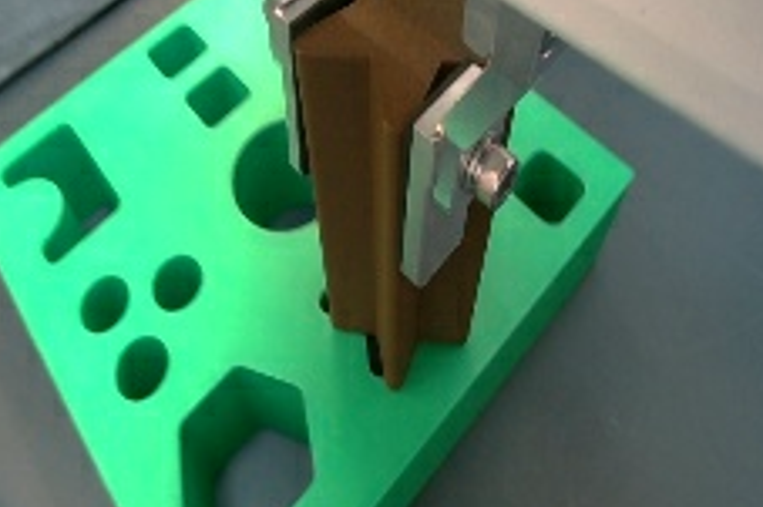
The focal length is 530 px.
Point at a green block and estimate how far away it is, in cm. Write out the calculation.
Location: (142, 233)
Endpoints: (28, 126), (446, 448)
Size in the image = sqrt((446 - 28)**2 + (448 - 126)**2) = 528 px
Actual size ~ 23.8 cm
Depth = focal length * actual size / size in the image = 530 * 23.8 / 528 = 23.9 cm
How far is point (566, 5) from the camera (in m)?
0.071
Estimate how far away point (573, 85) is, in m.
0.322
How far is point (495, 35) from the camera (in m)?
0.103
